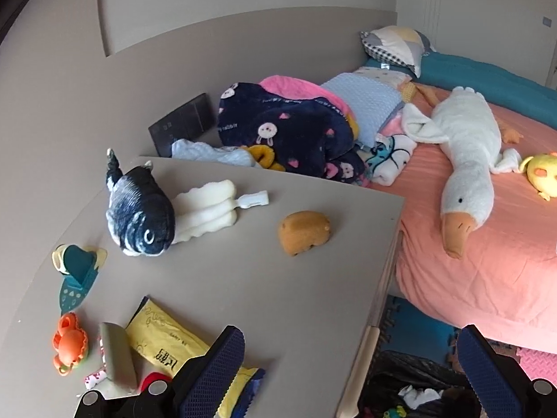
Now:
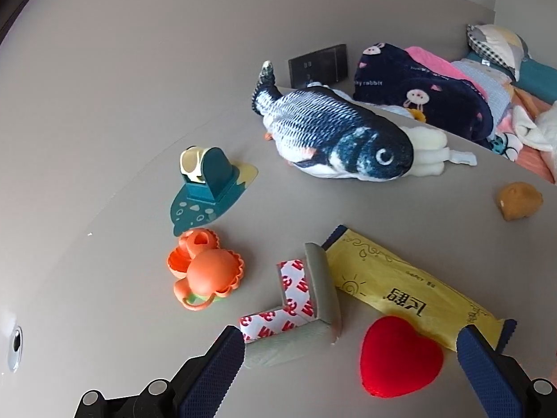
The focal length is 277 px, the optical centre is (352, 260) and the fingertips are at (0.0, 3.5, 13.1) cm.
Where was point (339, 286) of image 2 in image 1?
[135, 349]
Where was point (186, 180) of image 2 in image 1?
[62, 273]
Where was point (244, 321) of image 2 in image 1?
[86, 380]
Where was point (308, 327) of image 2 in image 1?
[103, 383]
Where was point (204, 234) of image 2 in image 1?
[67, 318]
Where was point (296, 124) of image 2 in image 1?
[111, 214]
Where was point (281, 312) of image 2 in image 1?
[102, 372]
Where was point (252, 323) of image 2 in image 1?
[90, 381]
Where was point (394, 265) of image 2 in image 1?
[164, 329]
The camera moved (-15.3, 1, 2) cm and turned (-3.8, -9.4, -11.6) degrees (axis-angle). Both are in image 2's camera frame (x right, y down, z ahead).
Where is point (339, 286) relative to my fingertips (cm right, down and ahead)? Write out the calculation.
Match in image 1: (135, 349)
Lens distortion: too large to triangulate
Depth: about 18.0 cm
Right of the camera = (x - centre x) * depth / focal length = (339 - 352) * 18.0 / 277 = -0.8 cm
Down from the camera = (y - centre y) * depth / focal length = (286 - 260) * 18.0 / 277 = 1.7 cm
From the fingertips = (right, down, depth) - fingertips = (-0.8, 1.7, 18.0) - (0.0, 3.5, 13.1) = (-0.8, -1.8, 4.9) cm
Between the fingers? no
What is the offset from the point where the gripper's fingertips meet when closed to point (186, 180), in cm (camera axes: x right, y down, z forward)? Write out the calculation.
Match in image 1: (62, 273)
Lens distortion: too large to triangulate
Depth: about 22.3 cm
Right of the camera: about -16.0 cm
Down from the camera: about -7.6 cm
From the fingertips = (right, down, depth) - fingertips = (-16.0, -7.6, 22.3) - (0.0, 3.5, 13.1) = (-16.0, -11.1, 9.2) cm
Between the fingers? no
